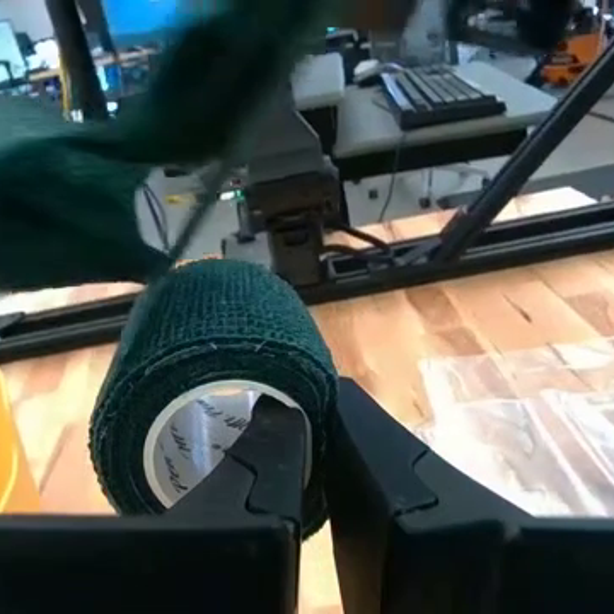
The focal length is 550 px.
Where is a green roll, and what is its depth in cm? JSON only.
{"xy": [220, 347], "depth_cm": 9.5}
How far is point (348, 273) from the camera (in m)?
0.577
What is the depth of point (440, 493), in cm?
6.2
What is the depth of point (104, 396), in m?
0.101
